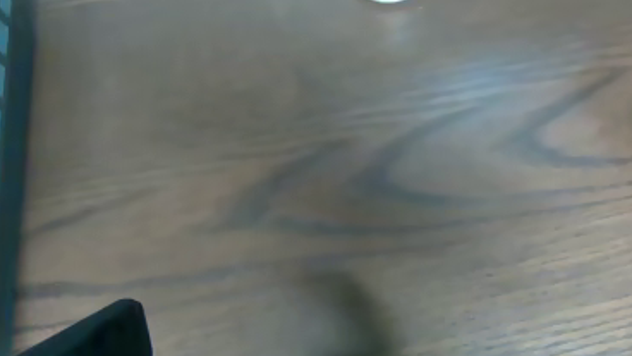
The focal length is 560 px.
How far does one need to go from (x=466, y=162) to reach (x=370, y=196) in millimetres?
73

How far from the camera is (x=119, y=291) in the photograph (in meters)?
0.40

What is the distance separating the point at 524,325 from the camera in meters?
0.35

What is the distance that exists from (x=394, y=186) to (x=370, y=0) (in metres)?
0.16

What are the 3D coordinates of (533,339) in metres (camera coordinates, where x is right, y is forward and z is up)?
(0.138, 0.344, -0.102)

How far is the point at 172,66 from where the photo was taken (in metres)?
0.46

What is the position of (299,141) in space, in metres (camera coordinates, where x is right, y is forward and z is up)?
(-0.010, 0.418, 0.027)

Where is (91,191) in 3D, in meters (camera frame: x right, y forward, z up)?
(-0.161, 0.433, -0.009)

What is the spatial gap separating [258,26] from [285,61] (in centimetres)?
4.2

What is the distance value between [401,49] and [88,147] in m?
0.25

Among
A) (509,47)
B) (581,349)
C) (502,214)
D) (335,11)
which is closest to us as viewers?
(581,349)

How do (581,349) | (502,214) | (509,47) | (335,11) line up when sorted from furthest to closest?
1. (335,11)
2. (509,47)
3. (502,214)
4. (581,349)

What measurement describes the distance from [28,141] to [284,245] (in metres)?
0.22

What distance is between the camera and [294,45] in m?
0.45

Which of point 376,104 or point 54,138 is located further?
point 54,138

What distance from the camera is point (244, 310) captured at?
1.260 ft

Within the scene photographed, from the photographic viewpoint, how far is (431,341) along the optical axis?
356mm

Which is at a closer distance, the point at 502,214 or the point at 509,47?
the point at 502,214

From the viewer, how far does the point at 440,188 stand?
0.39m

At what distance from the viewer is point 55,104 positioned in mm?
466

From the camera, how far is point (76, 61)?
478 mm

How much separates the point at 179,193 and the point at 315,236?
10.5 centimetres

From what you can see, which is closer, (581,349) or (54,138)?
(581,349)
